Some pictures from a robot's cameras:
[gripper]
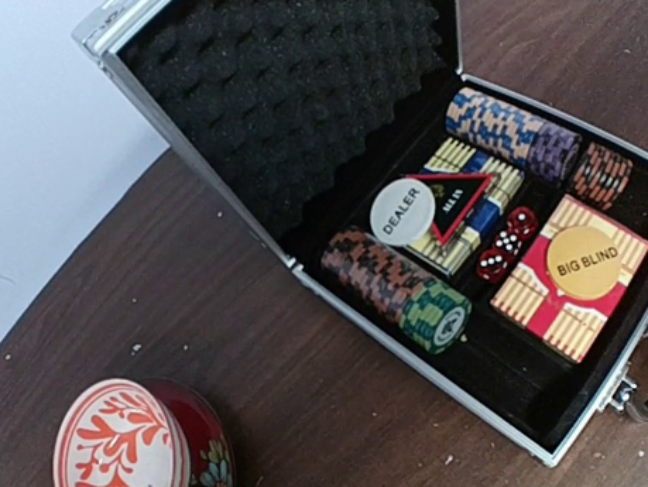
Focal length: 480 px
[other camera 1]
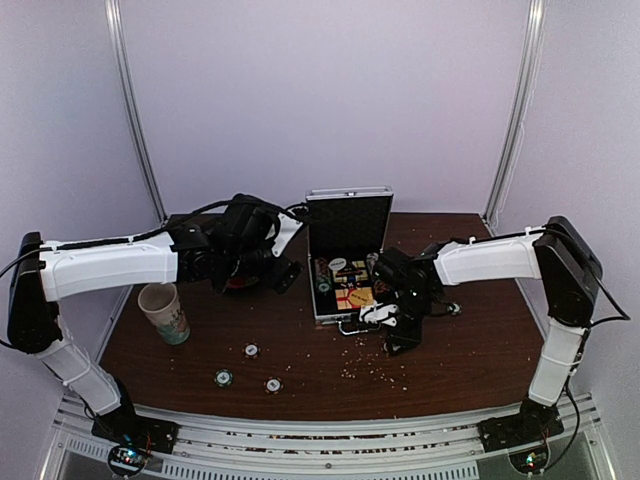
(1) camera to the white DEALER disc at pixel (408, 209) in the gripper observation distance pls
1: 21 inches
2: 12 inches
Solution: 2: 12 inches
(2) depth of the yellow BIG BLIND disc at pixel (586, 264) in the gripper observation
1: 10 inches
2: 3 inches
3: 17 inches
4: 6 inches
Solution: 1: 10 inches
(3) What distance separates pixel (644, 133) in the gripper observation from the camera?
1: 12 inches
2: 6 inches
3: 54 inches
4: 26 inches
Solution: 1: 12 inches
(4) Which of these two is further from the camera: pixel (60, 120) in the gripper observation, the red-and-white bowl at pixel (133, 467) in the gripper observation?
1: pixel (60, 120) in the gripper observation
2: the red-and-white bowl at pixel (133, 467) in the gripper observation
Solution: 1: pixel (60, 120) in the gripper observation
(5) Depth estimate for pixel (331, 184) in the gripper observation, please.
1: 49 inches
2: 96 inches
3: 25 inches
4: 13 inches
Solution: 4: 13 inches
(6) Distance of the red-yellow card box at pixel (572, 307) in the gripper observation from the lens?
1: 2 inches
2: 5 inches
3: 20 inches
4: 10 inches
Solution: 4: 10 inches
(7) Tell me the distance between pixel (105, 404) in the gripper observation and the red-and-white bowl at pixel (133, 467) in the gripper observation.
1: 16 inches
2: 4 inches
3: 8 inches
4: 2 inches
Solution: 4: 2 inches
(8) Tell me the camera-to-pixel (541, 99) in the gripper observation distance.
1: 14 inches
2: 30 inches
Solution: 1: 14 inches
